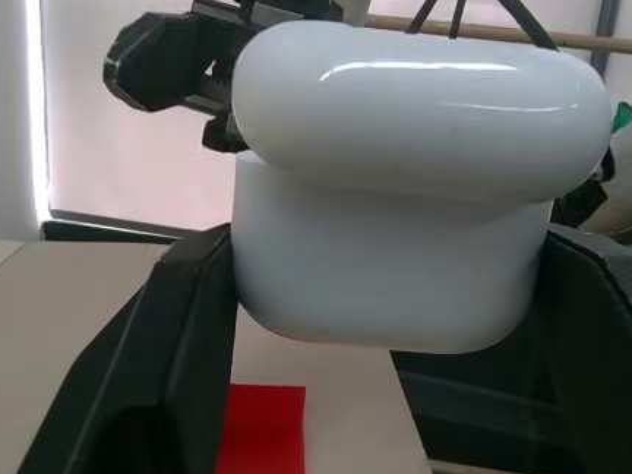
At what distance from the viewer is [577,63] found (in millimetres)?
77

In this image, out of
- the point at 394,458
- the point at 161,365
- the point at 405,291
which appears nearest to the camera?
the point at 161,365

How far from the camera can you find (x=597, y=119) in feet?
0.244

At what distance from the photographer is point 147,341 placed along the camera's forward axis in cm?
6.7

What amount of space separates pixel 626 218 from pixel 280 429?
249 mm

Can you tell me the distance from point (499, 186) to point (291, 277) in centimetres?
3.5

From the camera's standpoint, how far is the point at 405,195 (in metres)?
0.086

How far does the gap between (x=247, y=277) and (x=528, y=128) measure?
0.049 m

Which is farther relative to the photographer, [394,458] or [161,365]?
[394,458]

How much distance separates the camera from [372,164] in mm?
77

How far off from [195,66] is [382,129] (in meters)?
0.160

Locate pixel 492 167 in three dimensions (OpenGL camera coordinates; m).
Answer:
(0.023, 0.009, -0.075)

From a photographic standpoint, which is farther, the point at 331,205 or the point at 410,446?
the point at 410,446

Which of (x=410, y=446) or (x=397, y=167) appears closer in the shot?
(x=397, y=167)

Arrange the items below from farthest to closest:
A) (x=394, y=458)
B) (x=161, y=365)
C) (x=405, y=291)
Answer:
(x=394, y=458)
(x=405, y=291)
(x=161, y=365)

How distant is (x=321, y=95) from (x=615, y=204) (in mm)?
319

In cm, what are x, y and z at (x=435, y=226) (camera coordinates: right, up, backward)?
(1.8, 0.2, -8.7)

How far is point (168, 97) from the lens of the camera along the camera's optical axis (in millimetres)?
203

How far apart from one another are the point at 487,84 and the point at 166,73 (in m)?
0.148

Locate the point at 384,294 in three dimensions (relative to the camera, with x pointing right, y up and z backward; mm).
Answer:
(11, -9, -92)

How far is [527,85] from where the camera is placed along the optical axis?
0.240 ft

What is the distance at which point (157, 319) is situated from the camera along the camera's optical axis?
71 millimetres

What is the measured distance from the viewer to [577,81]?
7.4cm
